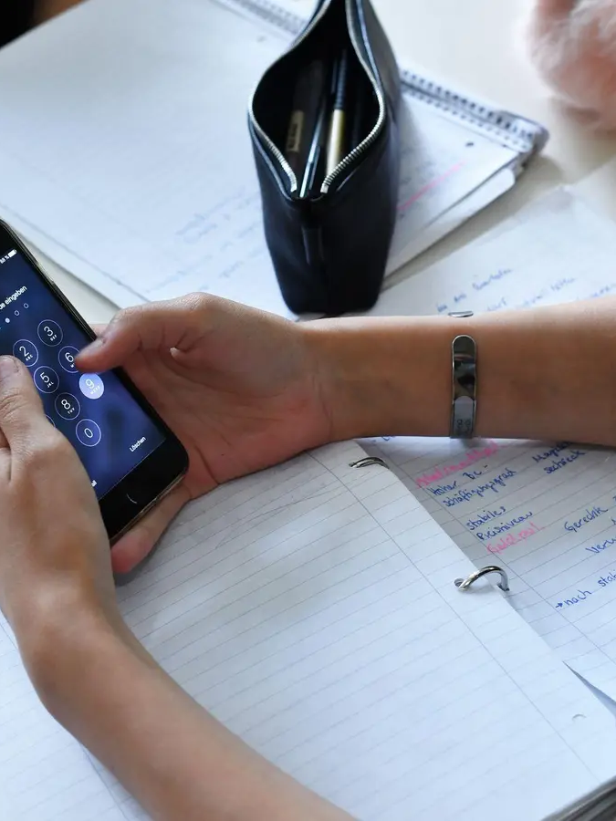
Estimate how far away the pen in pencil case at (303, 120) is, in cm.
79.8
